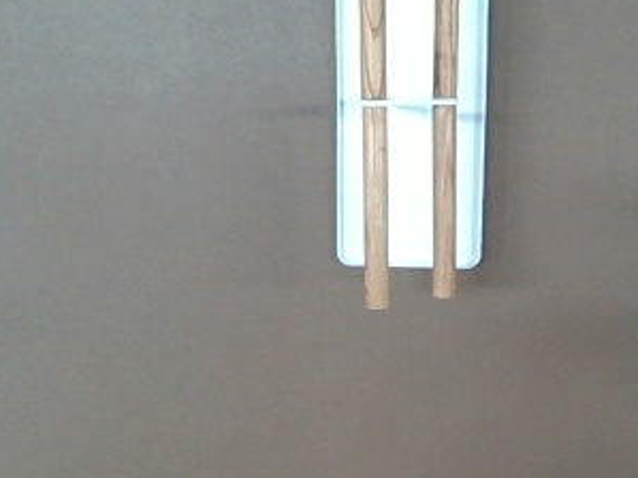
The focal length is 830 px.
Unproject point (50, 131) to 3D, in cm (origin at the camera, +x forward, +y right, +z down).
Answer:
(64.1, -19.8, -7.9)

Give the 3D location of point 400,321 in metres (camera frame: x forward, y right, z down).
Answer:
(0.624, 0.062, 0.063)

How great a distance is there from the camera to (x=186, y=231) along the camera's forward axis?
2.095ft

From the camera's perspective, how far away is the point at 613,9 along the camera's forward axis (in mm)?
563

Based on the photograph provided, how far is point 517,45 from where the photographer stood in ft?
1.896

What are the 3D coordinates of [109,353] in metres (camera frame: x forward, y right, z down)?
(0.665, -0.162, 0.090)

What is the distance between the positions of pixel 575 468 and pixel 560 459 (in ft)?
0.045

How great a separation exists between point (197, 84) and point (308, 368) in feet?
0.747

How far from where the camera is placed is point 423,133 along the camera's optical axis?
0.542 metres

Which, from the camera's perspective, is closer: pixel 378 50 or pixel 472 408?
pixel 378 50

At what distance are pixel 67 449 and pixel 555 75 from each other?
0.480m

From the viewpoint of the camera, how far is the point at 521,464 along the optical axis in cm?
62.8

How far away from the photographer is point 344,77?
1.962ft

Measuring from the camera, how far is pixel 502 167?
0.593 metres

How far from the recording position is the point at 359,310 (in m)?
0.628

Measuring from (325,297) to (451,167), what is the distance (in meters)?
0.171

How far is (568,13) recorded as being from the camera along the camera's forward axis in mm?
569

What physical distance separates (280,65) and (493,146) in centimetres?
16.4

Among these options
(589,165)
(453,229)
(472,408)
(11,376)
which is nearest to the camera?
(453,229)

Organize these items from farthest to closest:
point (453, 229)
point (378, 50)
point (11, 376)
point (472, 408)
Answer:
1. point (11, 376)
2. point (472, 408)
3. point (453, 229)
4. point (378, 50)

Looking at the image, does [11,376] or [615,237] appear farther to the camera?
[11,376]

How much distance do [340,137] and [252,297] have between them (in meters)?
0.140
